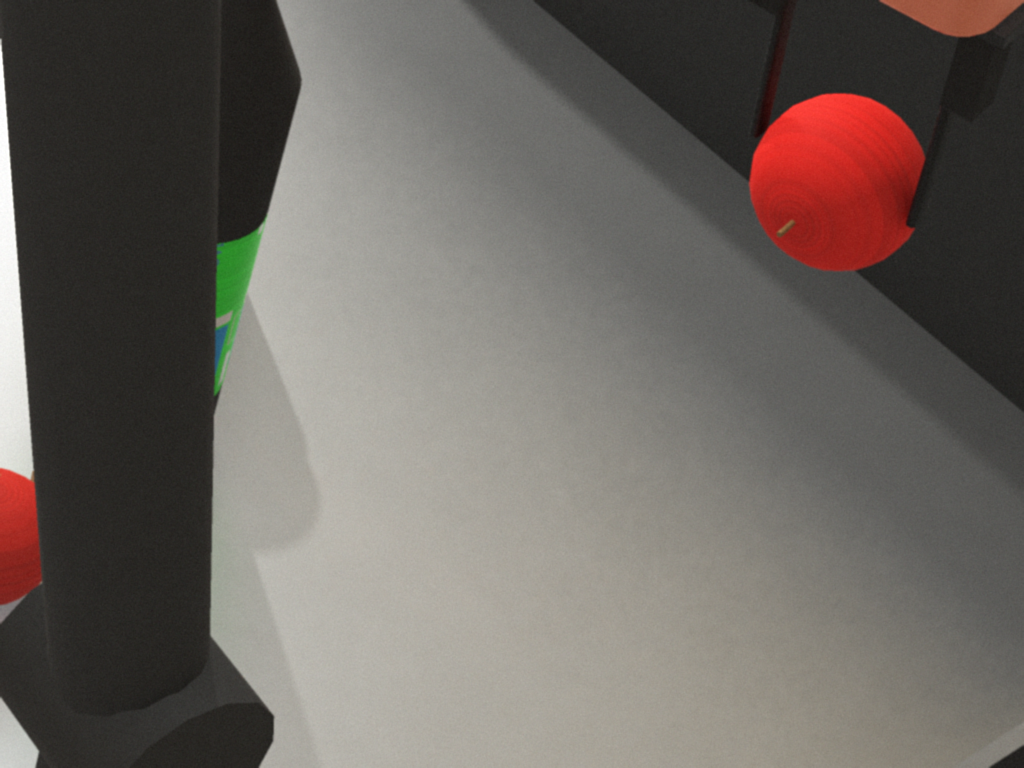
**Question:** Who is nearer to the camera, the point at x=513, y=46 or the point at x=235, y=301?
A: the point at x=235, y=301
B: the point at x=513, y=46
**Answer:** A

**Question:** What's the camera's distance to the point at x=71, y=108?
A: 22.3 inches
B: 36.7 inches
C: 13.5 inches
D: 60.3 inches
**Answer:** A

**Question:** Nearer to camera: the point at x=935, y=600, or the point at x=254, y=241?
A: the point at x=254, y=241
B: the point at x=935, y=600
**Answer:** A

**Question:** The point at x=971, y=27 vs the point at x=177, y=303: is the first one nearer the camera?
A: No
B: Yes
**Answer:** A

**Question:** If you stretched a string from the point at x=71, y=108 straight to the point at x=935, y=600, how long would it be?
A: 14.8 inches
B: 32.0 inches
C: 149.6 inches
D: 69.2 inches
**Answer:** B

